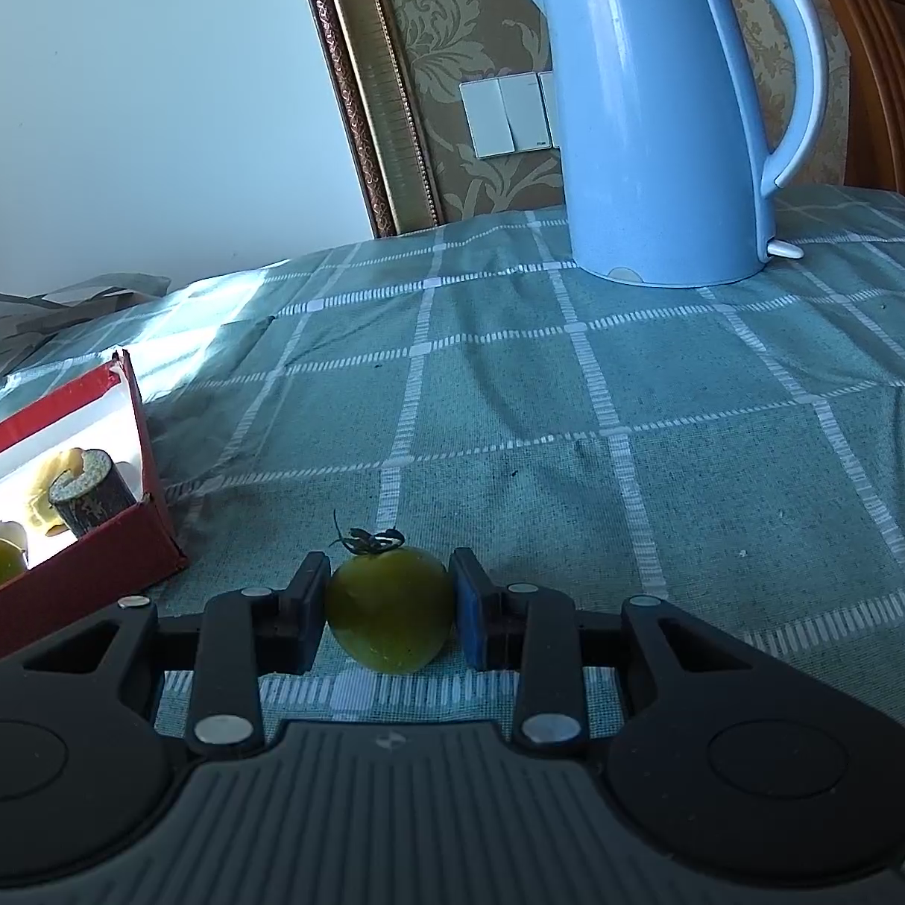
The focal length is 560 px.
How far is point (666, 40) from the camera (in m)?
0.233
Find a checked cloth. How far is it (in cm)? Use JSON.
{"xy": [692, 414], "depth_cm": 20.4}
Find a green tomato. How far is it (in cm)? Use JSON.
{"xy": [390, 607], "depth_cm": 11.9}
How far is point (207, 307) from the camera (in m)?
0.501
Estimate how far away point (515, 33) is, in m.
0.476
